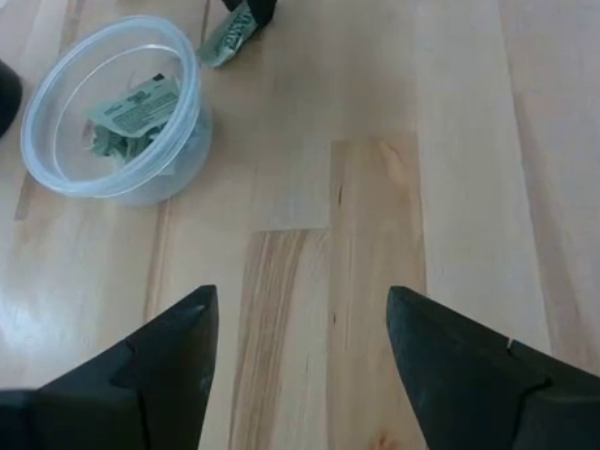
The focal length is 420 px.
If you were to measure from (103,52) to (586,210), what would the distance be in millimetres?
255

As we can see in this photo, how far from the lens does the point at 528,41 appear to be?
0.216 m

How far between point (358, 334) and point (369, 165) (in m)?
0.083

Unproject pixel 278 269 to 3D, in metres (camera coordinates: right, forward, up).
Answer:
(-0.011, 0.208, -0.022)

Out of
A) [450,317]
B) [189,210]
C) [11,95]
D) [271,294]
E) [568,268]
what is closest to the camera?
[450,317]

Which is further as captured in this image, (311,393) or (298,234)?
(298,234)

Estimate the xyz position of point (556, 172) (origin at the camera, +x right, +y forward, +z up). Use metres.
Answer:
(0.110, 0.191, 0.022)

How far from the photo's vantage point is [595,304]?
0.170 m

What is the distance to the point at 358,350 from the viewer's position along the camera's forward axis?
186 mm

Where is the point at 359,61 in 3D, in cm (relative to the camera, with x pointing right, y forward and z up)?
(3.2, 23.9, 9.1)

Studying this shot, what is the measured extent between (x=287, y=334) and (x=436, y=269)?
7.3cm

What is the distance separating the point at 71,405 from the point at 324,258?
168 mm

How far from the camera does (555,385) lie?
0.062 metres

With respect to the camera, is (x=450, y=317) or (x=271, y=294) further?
(x=271, y=294)

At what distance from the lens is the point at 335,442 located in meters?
0.175

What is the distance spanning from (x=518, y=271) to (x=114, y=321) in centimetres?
19.9

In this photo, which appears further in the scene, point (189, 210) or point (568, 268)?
point (189, 210)

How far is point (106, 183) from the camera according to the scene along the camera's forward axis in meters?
0.189

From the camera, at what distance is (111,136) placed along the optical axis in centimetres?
21.8

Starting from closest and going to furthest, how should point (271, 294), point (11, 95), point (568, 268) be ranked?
1. point (568, 268)
2. point (271, 294)
3. point (11, 95)

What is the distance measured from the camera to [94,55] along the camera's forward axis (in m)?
0.235

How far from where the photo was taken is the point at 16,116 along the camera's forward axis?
0.309 metres

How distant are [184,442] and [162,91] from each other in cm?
20.6
